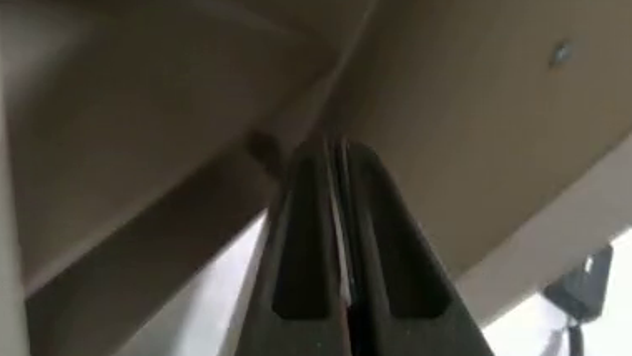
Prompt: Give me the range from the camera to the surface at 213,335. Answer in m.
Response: 0.753 meters

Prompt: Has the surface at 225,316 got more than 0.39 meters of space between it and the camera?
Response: Yes

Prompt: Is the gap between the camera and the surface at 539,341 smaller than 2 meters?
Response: Yes

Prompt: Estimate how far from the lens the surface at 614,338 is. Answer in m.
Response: 0.977 meters

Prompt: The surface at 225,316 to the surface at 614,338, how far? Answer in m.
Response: 0.696 meters

